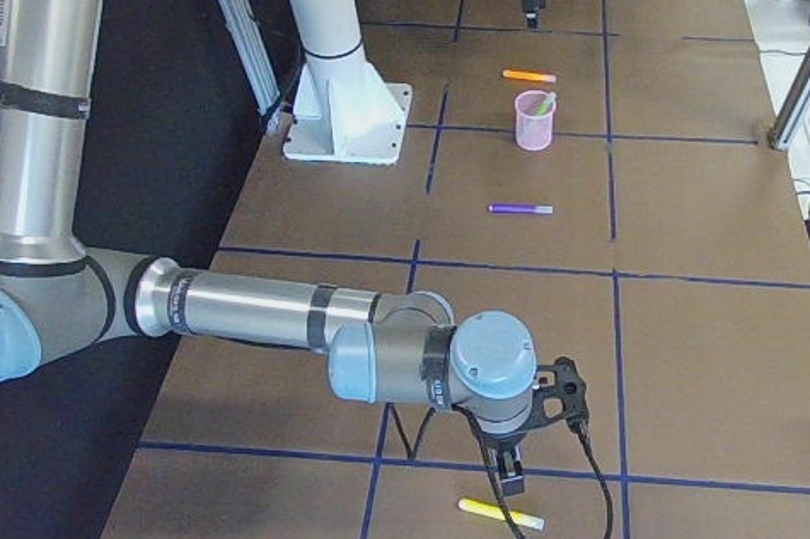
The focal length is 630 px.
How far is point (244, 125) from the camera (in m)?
1.58
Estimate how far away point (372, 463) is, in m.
1.02
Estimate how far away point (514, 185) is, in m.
1.38
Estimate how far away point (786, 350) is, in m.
1.15
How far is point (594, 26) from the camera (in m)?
1.71
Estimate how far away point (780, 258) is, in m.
1.26
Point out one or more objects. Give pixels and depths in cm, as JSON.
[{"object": "orange highlighter pen", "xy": [515, 74], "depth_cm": 158.7}, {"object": "purple highlighter pen", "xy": [526, 208], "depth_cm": 133.0}]
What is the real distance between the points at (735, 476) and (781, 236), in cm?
54.0
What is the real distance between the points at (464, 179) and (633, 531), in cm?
79.4
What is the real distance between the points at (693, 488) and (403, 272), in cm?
65.2
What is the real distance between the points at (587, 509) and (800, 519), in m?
0.33
